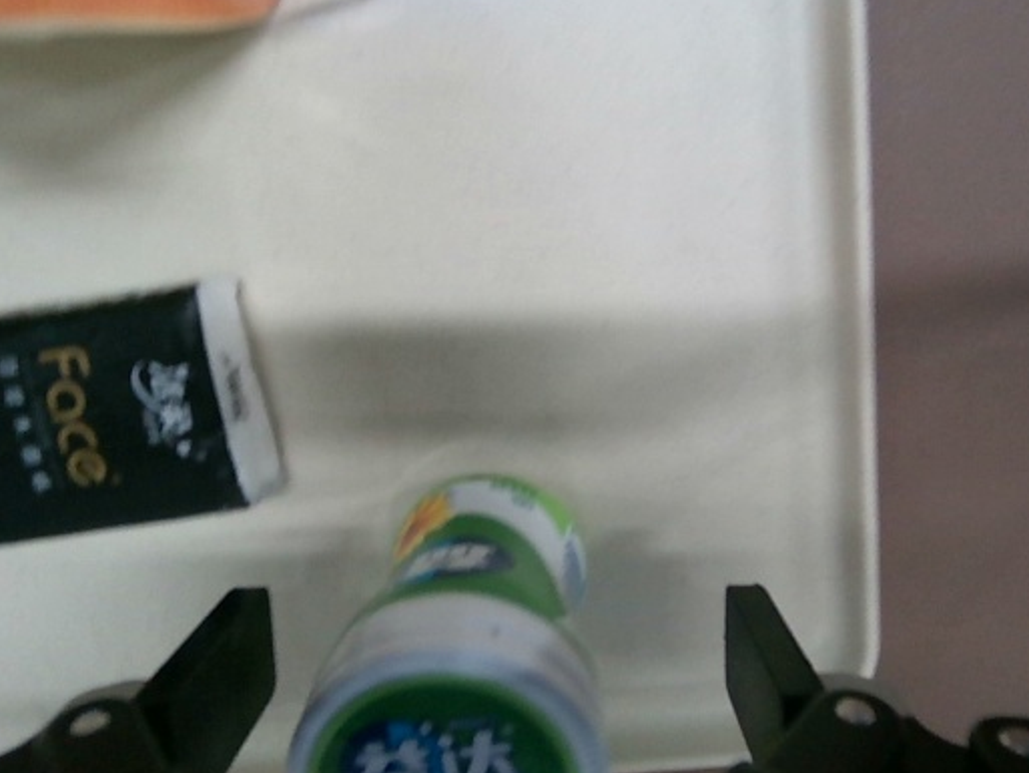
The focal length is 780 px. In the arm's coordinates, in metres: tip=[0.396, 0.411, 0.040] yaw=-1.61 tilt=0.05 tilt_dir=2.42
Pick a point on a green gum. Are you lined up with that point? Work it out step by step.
Green gum: at (476, 691)
Spot straight below the gripper: (506, 594)
Offset right in the picture ≈ -0.001 m
Offset up in the picture ≈ 0.003 m
Picture right, in the arm's axes = (cos(yaw), sin(yaw)) = (cos(-1.61), sin(-1.61)) = (-0.039, -0.999)
Picture up, in the arm's axes = (-sin(yaw), cos(yaw)) = (0.999, -0.039)
Move = offset right × picture right + offset up × picture up = -0.001 × (-0.039, -0.999) + 0.003 × (0.999, -0.039) = (0.003, 0.001) m
Goal = tip + move = (0.396, 0.411) + (0.003, 0.001) = (0.399, 0.412) m
Length of the move = √(0.003² + 0.001²) = 0.003 m
Lined up (within 0.02 m)? 0.003 < 0.02, so yes
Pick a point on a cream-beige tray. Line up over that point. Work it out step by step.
Cream-beige tray: at (606, 147)
Spot straight below the gripper: (506, 594)
Offset right in the picture ≈ 0.023 m
Offset up in the picture ≈ 0.090 m
Picture right, in the arm's axes = (cos(yaw), sin(yaw)) = (cos(-1.61), sin(-1.61)) = (-0.039, -0.999)
Picture up, in the arm's axes = (-sin(yaw), cos(yaw)) = (0.999, -0.039)
Move = offset right × picture right + offset up × picture up = 0.023 × (-0.039, -0.999) + 0.090 × (0.999, -0.039) = (0.089, -0.026) m
Goal = tip + move = (0.396, 0.411) + (0.089, -0.026) = (0.485, 0.385) m
Length of the move = √(0.089² + (-0.026)²) = 0.093 m
Lined up before moving (within 0.02 m)? 0.093 ≥ 0.02, so no
